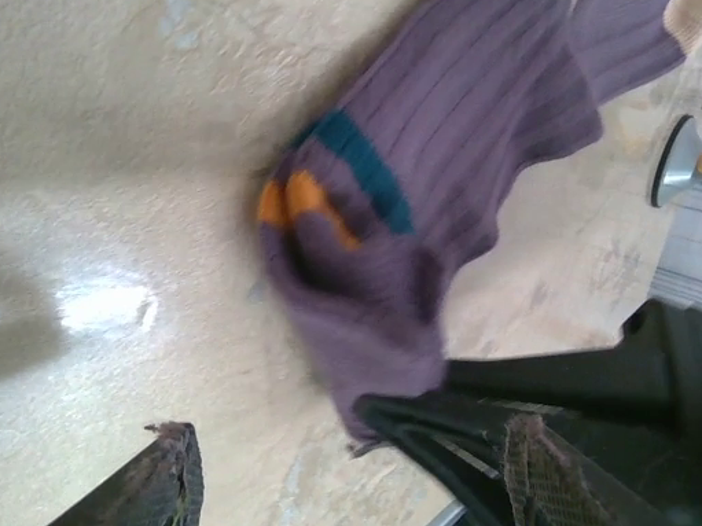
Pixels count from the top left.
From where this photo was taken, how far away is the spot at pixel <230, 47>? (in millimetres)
Somewhere near 108 millimetres.

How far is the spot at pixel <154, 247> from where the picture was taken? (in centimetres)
11.1 centimetres, roughly.

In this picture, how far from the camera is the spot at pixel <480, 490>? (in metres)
Looks like 0.138 metres.

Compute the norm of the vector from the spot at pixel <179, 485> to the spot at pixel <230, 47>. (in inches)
It's about 3.3 inches.

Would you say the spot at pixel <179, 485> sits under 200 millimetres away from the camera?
yep

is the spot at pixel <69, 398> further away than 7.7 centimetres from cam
yep

